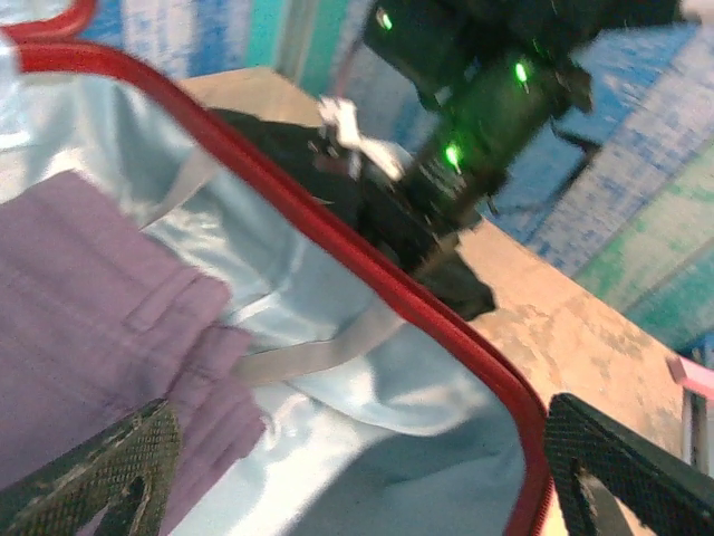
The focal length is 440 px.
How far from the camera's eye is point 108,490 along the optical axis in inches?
2.76

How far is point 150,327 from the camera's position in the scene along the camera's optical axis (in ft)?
0.78

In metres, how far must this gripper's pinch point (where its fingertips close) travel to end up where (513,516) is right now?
0.14

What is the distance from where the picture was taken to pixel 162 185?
0.34 meters

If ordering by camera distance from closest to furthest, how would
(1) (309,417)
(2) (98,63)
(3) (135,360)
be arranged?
(3) (135,360)
(1) (309,417)
(2) (98,63)

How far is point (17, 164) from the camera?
319 millimetres

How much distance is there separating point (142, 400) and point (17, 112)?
235 mm

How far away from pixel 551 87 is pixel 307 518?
0.28m

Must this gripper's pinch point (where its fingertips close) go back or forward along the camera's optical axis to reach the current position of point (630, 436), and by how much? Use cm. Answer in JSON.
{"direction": "back", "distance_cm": 2.4}

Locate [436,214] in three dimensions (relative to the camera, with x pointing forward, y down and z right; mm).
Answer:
(280, -34, 50)

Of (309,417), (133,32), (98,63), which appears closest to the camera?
(309,417)

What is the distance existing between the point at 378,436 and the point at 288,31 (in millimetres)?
626

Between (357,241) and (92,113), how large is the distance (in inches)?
9.64

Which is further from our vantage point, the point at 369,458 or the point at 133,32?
the point at 133,32

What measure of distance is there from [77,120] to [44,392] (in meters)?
0.23

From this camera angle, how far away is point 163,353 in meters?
0.23

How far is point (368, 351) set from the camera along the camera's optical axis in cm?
27.7

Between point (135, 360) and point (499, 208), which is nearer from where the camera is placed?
point (135, 360)

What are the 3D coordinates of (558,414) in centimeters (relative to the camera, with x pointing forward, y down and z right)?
(8.9, 3.0, 4.1)

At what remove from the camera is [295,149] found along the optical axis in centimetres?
50.9

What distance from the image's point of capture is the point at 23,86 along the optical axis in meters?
0.30

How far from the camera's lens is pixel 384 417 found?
277 mm

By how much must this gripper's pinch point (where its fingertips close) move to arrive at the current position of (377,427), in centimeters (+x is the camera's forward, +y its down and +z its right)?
(19.5, 7.3, 1.2)

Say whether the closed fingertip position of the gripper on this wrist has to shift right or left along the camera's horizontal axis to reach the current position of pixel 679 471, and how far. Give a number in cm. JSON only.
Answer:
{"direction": "right", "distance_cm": 4.4}

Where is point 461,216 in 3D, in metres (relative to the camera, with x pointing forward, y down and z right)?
(0.283, -0.034, 0.066)

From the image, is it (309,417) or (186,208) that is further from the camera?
(186,208)

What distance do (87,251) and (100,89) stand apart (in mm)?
154
